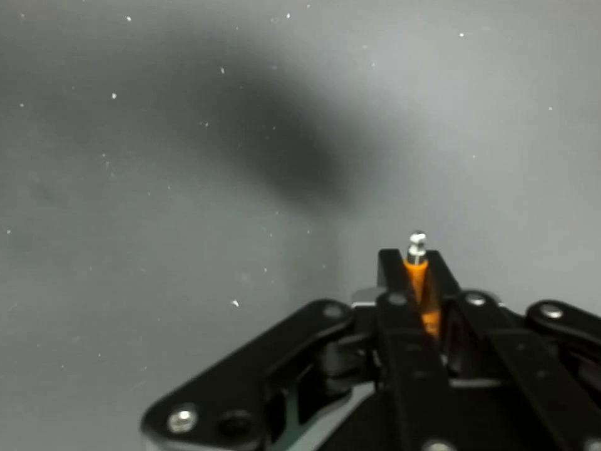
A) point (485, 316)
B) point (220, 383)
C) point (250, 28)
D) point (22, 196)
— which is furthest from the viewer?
point (22, 196)

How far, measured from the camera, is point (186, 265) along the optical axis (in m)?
0.233

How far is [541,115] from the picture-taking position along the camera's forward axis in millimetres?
212

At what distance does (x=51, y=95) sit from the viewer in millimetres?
194

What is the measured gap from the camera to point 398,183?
22.2cm

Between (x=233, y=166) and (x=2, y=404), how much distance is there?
18.8cm

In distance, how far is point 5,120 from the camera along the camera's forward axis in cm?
19.7

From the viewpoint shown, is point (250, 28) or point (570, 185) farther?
point (570, 185)

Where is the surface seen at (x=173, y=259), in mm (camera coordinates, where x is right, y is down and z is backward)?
(-62, 17, -230)

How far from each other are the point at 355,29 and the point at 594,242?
0.176 m

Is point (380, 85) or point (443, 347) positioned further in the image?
point (380, 85)

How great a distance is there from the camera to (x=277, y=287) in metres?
0.242

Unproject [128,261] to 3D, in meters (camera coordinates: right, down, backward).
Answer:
(-0.083, 0.018, -0.229)

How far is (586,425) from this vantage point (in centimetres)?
7.1

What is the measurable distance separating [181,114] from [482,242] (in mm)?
164

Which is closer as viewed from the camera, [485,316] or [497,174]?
[485,316]

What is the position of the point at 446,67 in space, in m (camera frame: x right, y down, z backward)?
(0.064, -0.070, -0.200)

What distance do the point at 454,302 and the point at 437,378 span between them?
0.042 m

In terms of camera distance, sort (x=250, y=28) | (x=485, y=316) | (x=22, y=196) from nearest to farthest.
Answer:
(x=485, y=316) < (x=250, y=28) < (x=22, y=196)

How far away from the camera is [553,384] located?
8.4cm

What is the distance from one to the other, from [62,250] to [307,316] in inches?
6.16

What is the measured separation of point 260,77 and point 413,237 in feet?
0.316

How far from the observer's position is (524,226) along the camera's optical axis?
0.238 metres
